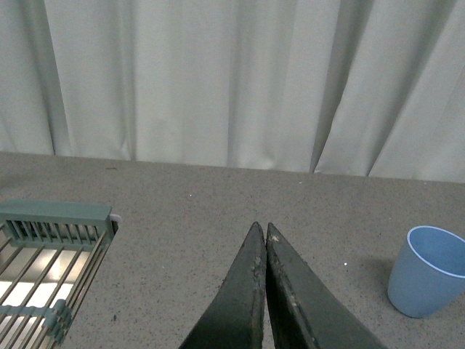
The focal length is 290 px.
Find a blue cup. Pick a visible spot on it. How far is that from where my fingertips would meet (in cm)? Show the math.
Where the fingertips would meet: at (257, 240), depth ≈ 10.2 cm
Blue cup: at (426, 279), depth ≈ 32.7 cm
Ahead = object depth − fingertip depth = 32.7 − 10.2 = 22.5 cm
Right of the fingertips ≈ 21.3 cm
Down from the fingertips ≈ 9.3 cm
Straight-line distance = √(ahead² + right² + down²) = √(22.5² + 21.3² + 9.3²) = 32.3 cm
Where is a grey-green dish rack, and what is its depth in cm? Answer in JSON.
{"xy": [54, 243], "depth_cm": 48.7}
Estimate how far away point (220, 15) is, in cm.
50.7
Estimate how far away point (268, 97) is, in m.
0.591
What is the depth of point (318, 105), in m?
0.582
